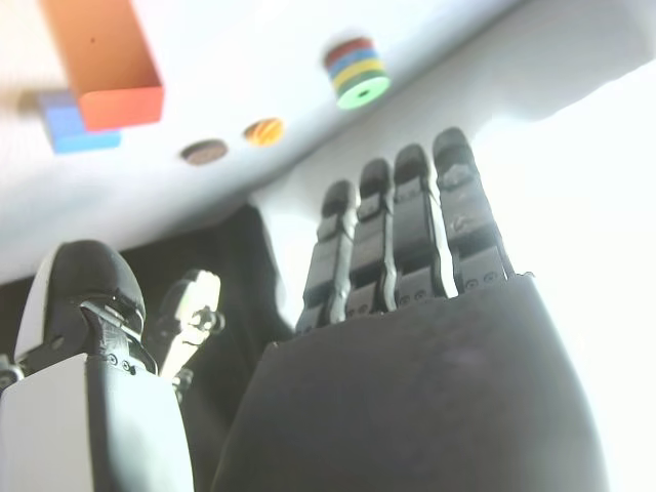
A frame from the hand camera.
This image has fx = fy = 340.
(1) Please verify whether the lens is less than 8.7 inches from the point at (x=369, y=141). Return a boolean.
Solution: False
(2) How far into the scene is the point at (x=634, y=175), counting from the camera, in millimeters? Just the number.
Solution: 301
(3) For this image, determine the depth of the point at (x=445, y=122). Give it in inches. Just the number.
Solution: 14.7
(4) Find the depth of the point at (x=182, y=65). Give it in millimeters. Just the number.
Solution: 207
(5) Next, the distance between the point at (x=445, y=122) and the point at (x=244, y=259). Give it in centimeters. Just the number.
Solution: 54.1
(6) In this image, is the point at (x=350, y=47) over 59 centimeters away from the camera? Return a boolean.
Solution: False
